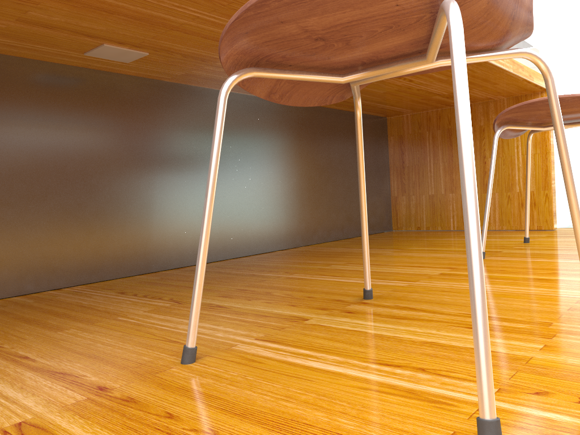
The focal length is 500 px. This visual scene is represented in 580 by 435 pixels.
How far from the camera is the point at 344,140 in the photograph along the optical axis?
2185 millimetres

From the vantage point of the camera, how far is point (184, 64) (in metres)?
1.33

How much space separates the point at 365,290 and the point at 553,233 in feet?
4.38

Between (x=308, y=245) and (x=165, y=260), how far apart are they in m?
0.68

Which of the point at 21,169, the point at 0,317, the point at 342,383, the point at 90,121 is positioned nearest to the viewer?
the point at 342,383

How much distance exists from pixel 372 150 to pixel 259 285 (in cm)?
140

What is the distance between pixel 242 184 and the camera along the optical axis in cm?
171

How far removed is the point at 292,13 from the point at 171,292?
75 cm

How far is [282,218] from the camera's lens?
1.87 meters

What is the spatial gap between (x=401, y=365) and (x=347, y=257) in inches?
38.3

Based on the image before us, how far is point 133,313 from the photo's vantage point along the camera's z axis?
0.91m

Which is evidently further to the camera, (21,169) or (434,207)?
(434,207)

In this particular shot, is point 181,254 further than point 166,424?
Yes

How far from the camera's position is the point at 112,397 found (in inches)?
20.0

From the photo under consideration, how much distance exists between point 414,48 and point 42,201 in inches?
38.9

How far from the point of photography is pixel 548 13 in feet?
24.9

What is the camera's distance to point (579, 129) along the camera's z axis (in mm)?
2037

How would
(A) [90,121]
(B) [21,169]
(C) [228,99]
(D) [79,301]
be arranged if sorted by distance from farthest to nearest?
1. (C) [228,99]
2. (A) [90,121]
3. (B) [21,169]
4. (D) [79,301]

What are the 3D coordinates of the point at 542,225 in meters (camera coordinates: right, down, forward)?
(1.02, 0.03, 2.04)

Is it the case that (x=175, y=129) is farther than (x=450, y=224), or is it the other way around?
(x=450, y=224)

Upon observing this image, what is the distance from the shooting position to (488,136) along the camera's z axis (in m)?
2.15

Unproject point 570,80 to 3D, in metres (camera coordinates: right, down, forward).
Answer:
(1.14, -0.56, 2.04)

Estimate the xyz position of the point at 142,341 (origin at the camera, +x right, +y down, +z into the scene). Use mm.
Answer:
(-210, 176, 715)
